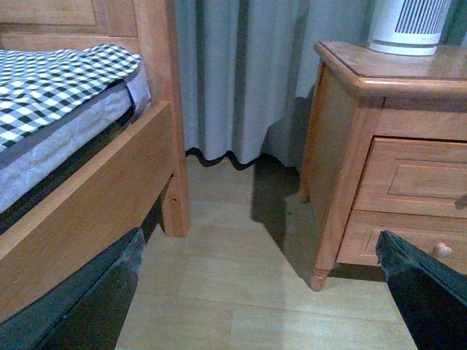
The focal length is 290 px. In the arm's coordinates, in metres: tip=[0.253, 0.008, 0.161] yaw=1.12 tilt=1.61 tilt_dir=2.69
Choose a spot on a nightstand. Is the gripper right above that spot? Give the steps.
Nightstand: pixel (342, 146)
Going straight down, the gripper lands: below the picture
Gap right in the picture: about 0.179 m
Gap up in the picture: about 0.382 m
Picture right, in the arm's axes = (cos(yaw), sin(yaw)) = (cos(1.12), sin(1.12)) = (0.436, 0.900)
Picture up, in the arm's axes = (-sin(yaw), cos(yaw)) = (-0.900, 0.436)
Move = gap right * picture right + gap up * picture up = 0.179 * (0.436, 0.900) + 0.382 * (-0.900, 0.436) = (-0.266, 0.328) m
New position = tip + move = (0.253, 0.008) + (-0.266, 0.328) = (-0.013, 0.336) m
Distance to move = sqrt((-0.266)^2 + 0.328^2) = 0.422 m
Lined up (within 0.02 m)? 0.422 >= 0.02, so no
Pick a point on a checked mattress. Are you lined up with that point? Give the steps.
Checked mattress: pixel (51, 80)
Going straight down, the gripper lands: below the picture
Gap right in the picture: about -0.243 m
Gap up in the picture: about 0.307 m
Picture right, in the arm's axes = (cos(yaw), sin(yaw)) = (cos(1.12), sin(1.12)) = (0.436, 0.900)
Picture up, in the arm's axes = (-sin(yaw), cos(yaw)) = (-0.900, 0.436)
Move = gap right * picture right + gap up * picture up = -0.243 * (0.436, 0.900) + 0.307 * (-0.900, 0.436) = (-0.382, -0.085) m
New position = tip + move = (0.253, 0.008) + (-0.382, -0.085) = (-0.129, -0.077) m
Distance to move = sqrt((-0.382)^2 + (-0.085)^2) = 0.391 m
Lined up (within 0.02 m)? 0.391 >= 0.02, so no
